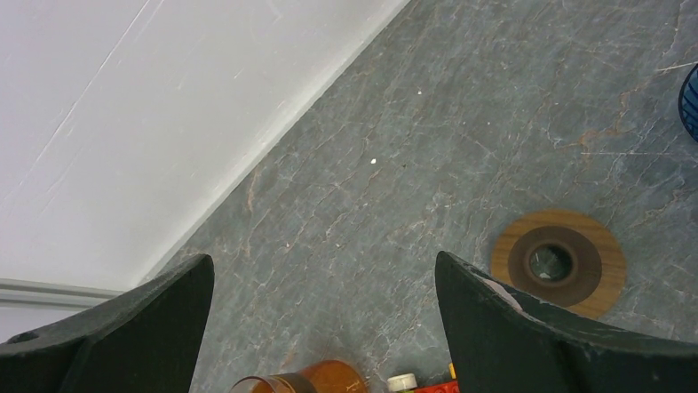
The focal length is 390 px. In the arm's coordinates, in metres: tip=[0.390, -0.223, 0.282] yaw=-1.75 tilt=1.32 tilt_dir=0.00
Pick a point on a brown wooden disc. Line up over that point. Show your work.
Brown wooden disc: at (586, 292)
Spot straight below the gripper: (487, 323)
Error right in the image ≈ 0.082 m
Error up in the image ≈ 0.017 m
Image right, in the arm's axes = (cos(yaw), sin(yaw)) = (cos(-1.75), sin(-1.75)) = (-0.178, -0.984)
Image up, in the arm's axes = (-sin(yaw), cos(yaw)) = (0.984, -0.178)
Move = error right × image right + error up × image up = 0.082 × (-0.178, -0.984) + 0.017 × (0.984, -0.178) = (0.002, -0.084) m
Goal = tip + move = (0.390, -0.223) + (0.002, -0.084) = (0.392, -0.307) m
Length of the move = √(0.002² + (-0.084)²) = 0.084 m
Lined up already (within 0.02 m)? 0.084 ≥ 0.02, so no
